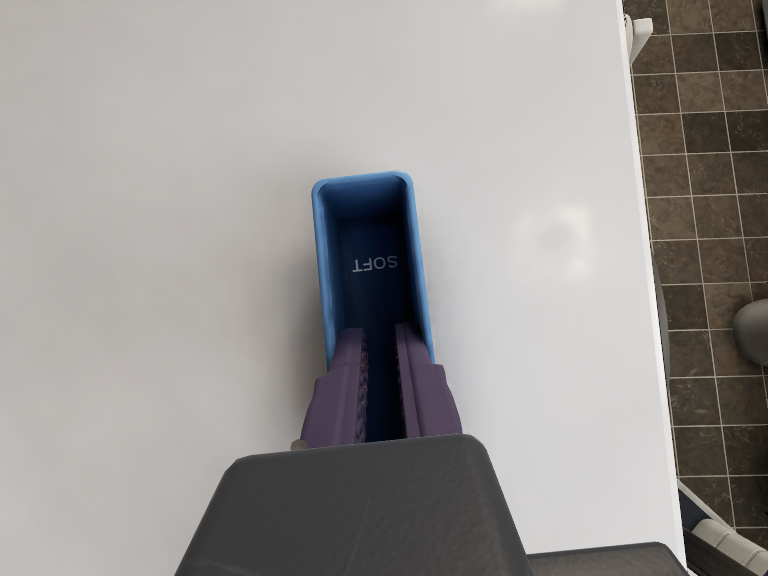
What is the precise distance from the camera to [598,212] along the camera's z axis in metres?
0.224

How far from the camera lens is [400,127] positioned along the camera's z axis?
9.19 inches

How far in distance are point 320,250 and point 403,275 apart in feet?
0.186

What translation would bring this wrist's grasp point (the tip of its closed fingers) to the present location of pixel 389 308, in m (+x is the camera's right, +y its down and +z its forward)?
(0.004, -0.013, 0.026)

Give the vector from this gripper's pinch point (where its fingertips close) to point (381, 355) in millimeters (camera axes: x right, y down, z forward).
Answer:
(0, 9, 23)

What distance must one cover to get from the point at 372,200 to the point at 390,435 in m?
0.107

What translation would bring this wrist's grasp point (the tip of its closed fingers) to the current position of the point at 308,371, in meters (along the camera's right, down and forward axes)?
(-0.039, 0.022, 0.050)

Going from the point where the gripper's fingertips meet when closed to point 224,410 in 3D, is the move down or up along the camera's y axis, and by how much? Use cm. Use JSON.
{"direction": "down", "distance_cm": 4.3}

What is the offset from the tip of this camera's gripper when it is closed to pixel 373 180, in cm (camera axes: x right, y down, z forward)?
(-0.3, -6.4, -1.4)

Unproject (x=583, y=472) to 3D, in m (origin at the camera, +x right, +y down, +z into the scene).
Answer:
(0.102, 0.095, 0.206)

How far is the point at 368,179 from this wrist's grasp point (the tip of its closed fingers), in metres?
0.066

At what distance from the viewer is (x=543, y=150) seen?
0.229m

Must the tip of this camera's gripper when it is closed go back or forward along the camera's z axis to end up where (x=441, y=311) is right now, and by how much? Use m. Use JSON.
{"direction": "forward", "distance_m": 0.052}

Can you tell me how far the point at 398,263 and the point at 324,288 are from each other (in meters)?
0.057

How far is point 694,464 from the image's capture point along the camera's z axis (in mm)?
1247

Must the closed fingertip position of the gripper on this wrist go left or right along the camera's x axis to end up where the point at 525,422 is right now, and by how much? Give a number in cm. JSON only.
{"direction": "right", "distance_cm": 7.5}

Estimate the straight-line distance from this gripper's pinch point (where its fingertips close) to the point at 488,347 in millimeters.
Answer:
76

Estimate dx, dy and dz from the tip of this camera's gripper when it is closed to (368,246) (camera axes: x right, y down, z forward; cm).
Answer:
(-0.6, -4.4, 3.0)

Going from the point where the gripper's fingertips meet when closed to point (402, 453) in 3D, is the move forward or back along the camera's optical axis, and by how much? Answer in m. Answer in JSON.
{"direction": "back", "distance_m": 0.122}

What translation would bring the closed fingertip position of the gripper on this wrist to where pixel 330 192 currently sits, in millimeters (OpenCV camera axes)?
(-20, -61, -7)
